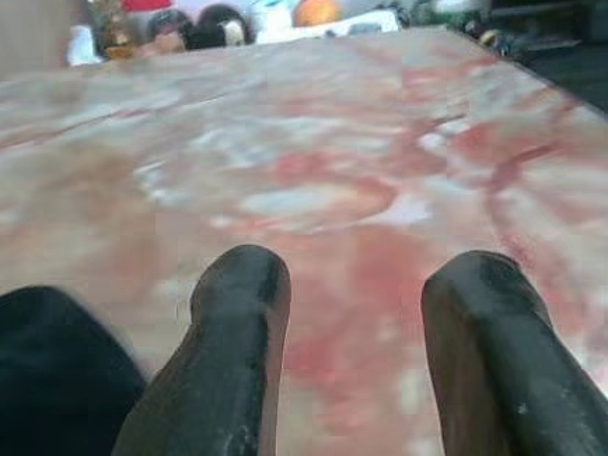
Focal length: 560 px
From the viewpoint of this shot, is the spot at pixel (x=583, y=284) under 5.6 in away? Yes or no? no
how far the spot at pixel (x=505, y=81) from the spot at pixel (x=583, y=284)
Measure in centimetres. Close to 29.7 cm.
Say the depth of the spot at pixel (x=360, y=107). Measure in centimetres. It's about 47.3 cm away.
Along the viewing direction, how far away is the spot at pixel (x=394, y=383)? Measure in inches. Close to 8.0 in.
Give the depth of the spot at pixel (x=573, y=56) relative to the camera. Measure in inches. I'd estimate 37.1 in.
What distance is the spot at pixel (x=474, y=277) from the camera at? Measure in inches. About 3.5 in from the camera.
